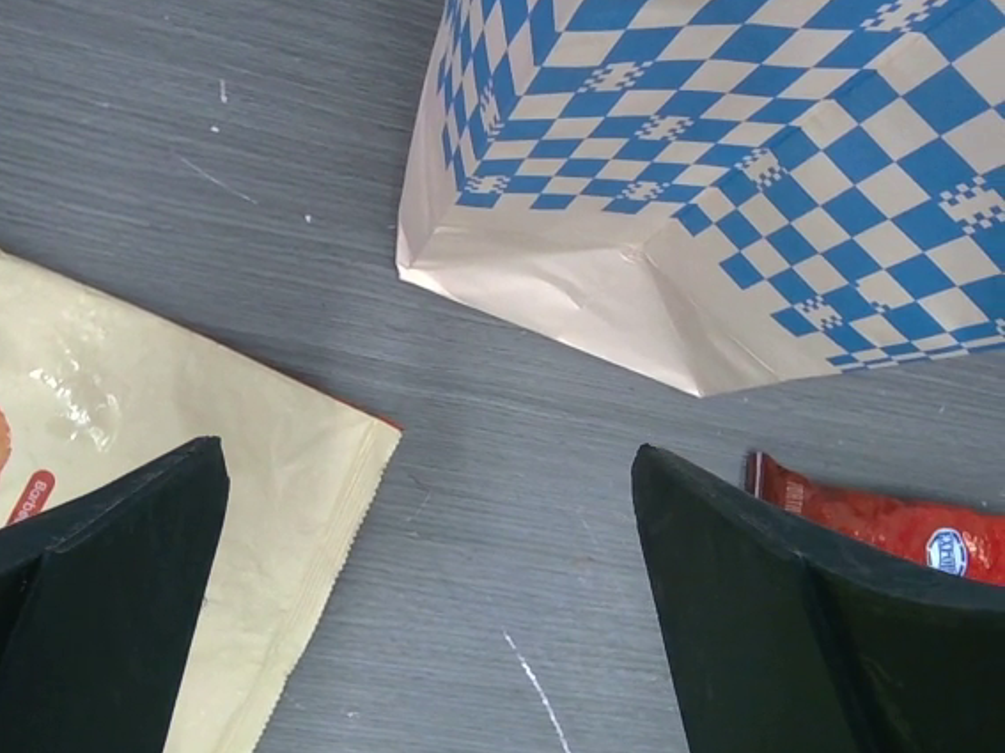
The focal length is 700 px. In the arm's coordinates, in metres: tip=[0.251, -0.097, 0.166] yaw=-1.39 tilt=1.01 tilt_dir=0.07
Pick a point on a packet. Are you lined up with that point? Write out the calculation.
Packet: pixel (956, 541)
Where the gripper would land if lowered straight down: (371, 457)
Error right in the image: about 0.256 m
Error up in the image: about -0.036 m
Image right, in the arm's axes = (cos(yaw), sin(yaw)) = (cos(-1.39), sin(-1.39)) = (0.180, -0.984)
Image up, in the arm's axes = (-sin(yaw), cos(yaw)) = (0.984, 0.180)
Move = error right * image right + error up * image up = 0.256 * (0.180, -0.984) + (-0.036) * (0.984, 0.180) = (0.011, -0.258) m
New position = tip + move = (0.251, -0.097) + (0.011, -0.258) = (0.262, -0.355) m
Length of the move = sqrt(0.011^2 + (-0.258)^2) = 0.258 m
Lined up (within 0.02 m)? 0.258 >= 0.02, so no
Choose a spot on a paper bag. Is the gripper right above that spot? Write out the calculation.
Paper bag: pixel (711, 169)
Where the gripper would land if lowered straight down: (371, 457)
Error right in the image: about 0.079 m
Error up in the image: about 0.078 m
Image right, in the arm's axes = (cos(yaw), sin(yaw)) = (cos(-1.39), sin(-1.39)) = (0.180, -0.984)
Image up, in the arm's axes = (-sin(yaw), cos(yaw)) = (0.984, 0.180)
Move = error right * image right + error up * image up = 0.079 * (0.180, -0.984) + 0.078 * (0.984, 0.180) = (0.091, -0.064) m
New position = tip + move = (0.251, -0.097) + (0.091, -0.064) = (0.342, -0.161) m
Length of the move = sqrt(0.091^2 + (-0.064)^2) = 0.111 m
Lined up (within 0.02 m)? 0.111 >= 0.02, so no
